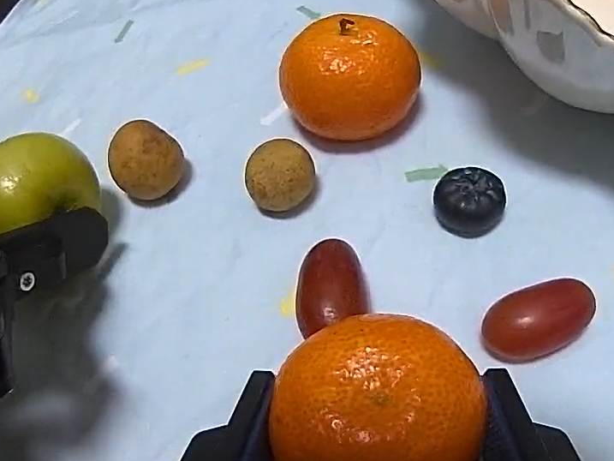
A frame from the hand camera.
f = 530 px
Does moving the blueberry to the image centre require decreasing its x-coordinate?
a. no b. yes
b
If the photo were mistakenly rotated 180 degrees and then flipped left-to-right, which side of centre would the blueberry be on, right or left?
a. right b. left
a
